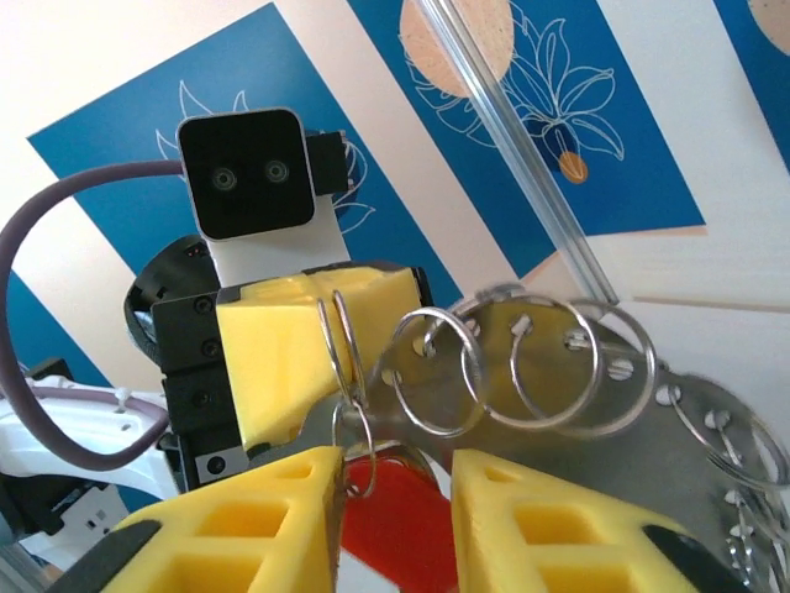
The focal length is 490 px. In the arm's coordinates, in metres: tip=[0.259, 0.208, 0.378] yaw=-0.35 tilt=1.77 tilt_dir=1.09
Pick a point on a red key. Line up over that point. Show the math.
Red key: at (401, 525)
Going straight down, the gripper lands at: (399, 470)
Error right in the image ≈ -0.005 m
Error up in the image ≈ -0.005 m
Image right, in the arm's axes = (cos(yaw), sin(yaw)) = (cos(-0.35), sin(-0.35)) = (0.939, -0.343)
Image up, in the arm's axes = (-sin(yaw), cos(yaw)) = (0.343, 0.939)
Move = error right × image right + error up × image up = -0.005 × (0.939, -0.343) + (-0.005) × (0.343, 0.939) = (-0.006, -0.003) m
Target = tip + move = (0.259, 0.208) + (-0.006, -0.003) = (0.253, 0.205) m
Distance to move = √((-0.006)² + (-0.003)²) = 0.007 m
Lined up to begin with (within 0.02 m)? 0.007 < 0.02, so yes
